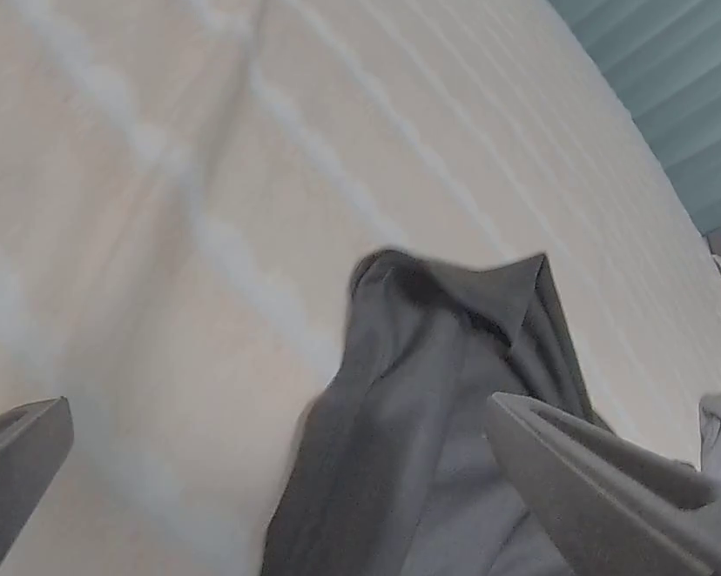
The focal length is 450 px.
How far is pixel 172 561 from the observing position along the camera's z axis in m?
0.115

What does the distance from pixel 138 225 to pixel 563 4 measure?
154.5 centimetres

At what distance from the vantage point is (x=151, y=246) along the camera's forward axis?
0.433 feet

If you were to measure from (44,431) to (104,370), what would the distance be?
34 mm

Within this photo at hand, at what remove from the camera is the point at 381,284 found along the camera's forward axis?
0.632 feet

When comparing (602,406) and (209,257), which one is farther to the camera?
(602,406)

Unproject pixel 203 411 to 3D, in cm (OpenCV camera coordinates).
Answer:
(-4.6, 3.9, 13.3)

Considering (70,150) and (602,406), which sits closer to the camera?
(70,150)

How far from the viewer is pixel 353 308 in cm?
18.3

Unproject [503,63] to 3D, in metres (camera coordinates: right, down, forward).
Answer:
(0.162, -0.232, 0.443)

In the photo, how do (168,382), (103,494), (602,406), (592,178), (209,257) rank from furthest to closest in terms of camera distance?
(592,178) > (602,406) > (209,257) > (168,382) > (103,494)

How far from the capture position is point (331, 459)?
0.492ft

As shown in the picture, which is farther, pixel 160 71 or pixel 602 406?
pixel 602 406

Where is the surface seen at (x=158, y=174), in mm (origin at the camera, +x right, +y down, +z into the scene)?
(-68, -37, 140)

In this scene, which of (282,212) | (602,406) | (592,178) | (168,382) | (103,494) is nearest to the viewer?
(103,494)

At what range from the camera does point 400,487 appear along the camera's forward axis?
14.2cm

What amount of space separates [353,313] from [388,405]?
39mm

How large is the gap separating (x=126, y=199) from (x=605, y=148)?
0.710m

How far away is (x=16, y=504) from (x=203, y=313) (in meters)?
0.081

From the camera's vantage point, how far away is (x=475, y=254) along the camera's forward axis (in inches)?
10.36

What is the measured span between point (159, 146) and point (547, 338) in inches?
8.42

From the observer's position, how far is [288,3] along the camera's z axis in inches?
8.64

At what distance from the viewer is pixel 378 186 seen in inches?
8.73
